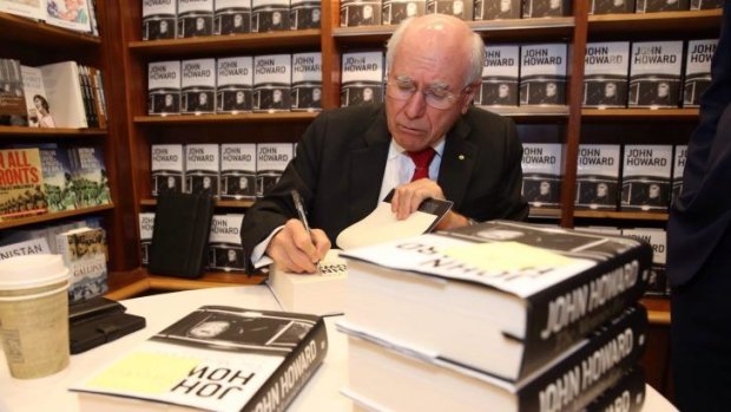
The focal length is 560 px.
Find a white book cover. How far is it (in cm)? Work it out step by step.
Location: (697, 70)
Endpoints: (690, 106), (704, 40)
Span in the image = sqrt((704 - 690)^2 + (106 - 40)^2) = 67 px
Real span ≈ 22.5 cm
Depth = focal length * real span / span in the image = 560 * 22.5 / 67 = 188.1 cm
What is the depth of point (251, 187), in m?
2.266
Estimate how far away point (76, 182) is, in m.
2.141
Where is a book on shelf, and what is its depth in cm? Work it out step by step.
Location: (598, 176)
Endpoints: (596, 208), (599, 144)
Span in the image = sqrt((599 - 596)^2 + (208 - 144)^2) = 64 px
Real span ≈ 22.7 cm
Depth = focal length * real span / span in the image = 560 * 22.7 / 64 = 198.6 cm
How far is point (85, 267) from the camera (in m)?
2.095
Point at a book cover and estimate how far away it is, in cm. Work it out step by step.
Location: (656, 73)
Endpoints: (650, 106), (660, 41)
Span in the image = sqrt((660 - 650)^2 + (106 - 41)^2) = 66 px
Real span ≈ 22.3 cm
Depth = focal length * real span / span in the image = 560 * 22.3 / 66 = 189.2 cm
